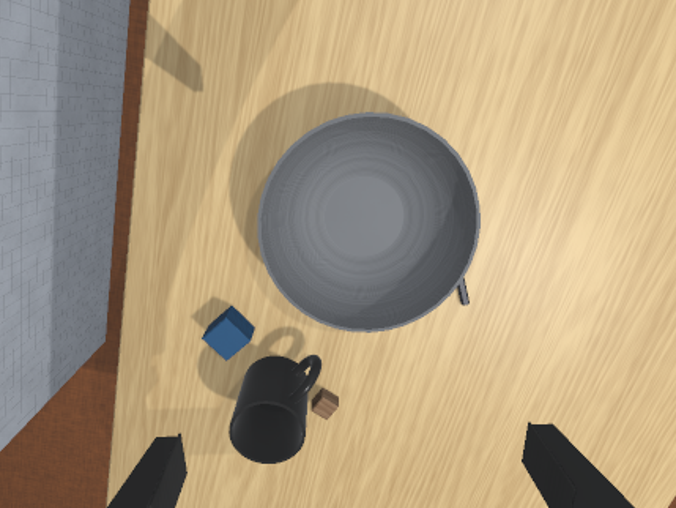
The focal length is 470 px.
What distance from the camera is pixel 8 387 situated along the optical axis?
2.761 feet

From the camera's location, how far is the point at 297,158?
39.2 centimetres

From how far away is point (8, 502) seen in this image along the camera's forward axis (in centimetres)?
143.5

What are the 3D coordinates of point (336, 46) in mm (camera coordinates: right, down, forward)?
(-1, -165, 402)

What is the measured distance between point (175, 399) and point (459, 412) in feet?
1.003

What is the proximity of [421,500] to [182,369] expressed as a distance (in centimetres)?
31.7

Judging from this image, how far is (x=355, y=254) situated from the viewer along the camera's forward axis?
0.447m

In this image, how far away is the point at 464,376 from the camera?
49.0 cm

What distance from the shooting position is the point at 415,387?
49.3cm

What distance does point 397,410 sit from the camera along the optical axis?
1.643 ft

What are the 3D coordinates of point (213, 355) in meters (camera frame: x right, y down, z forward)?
(-0.128, 0.106, 0.477)

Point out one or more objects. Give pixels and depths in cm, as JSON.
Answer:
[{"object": "cube", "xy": [229, 333], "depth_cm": 43.5}, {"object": "bowl", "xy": [369, 221], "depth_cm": 43.8}, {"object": "mug", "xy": [270, 422], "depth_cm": 47.5}]

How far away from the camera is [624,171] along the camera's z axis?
1.428 feet
